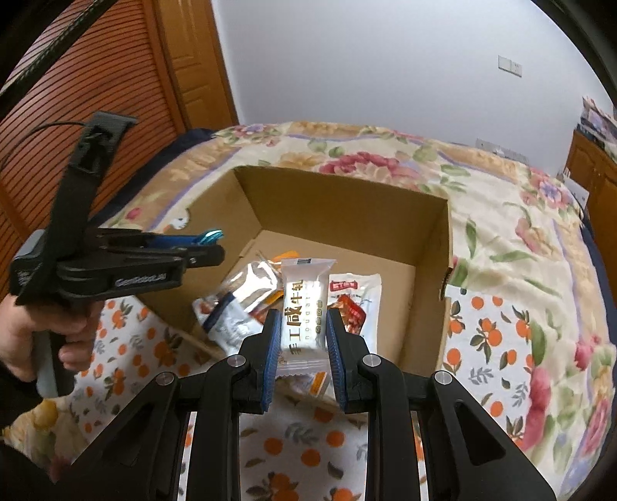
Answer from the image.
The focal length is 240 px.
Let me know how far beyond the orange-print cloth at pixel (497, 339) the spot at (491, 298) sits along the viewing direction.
41 millimeters
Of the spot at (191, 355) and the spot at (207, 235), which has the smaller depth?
the spot at (207, 235)
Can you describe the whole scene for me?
An open cardboard box holding several packaged items sits on a bed with floral bedding and a white cloth printed with orange dots and leaves. Black gripper jaws in the foreground hold a white packet with Chinese writing, and a person's hand grips a similar black device on the left. Behind the bed are a pale wall, a wooden door and reddish-brown slatted panelling.
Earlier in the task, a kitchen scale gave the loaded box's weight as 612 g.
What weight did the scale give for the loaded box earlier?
612 g
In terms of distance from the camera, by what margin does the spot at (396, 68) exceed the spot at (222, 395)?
959 millimeters
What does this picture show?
A gripper holds a white packet with Chinese writing in front of an open cardboard box of packaged items on a bed, while a hand holds another black gripper device at the left.
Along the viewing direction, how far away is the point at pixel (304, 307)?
133 millimeters
